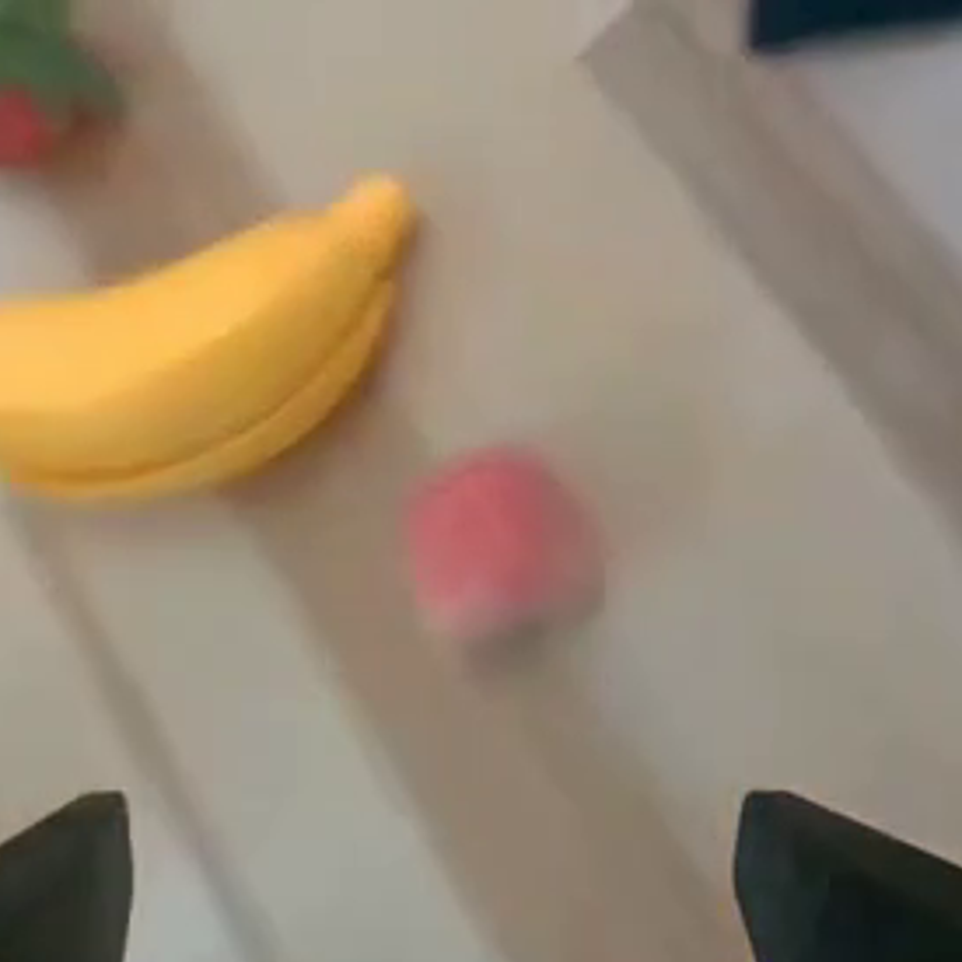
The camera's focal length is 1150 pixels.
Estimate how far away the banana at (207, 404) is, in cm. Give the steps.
True size ≈ 3.6 cm
Edges: (162, 265), (232, 481)
Apparent size = sqrt((232 - 162)^2 + (481 - 265)^2) = 227 px
Distance from the camera = focal length * true size / apparent size = 1150 * 3.6 / 227 = 18.2 cm
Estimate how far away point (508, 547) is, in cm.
17.4
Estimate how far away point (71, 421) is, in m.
0.181
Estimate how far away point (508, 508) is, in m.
0.176
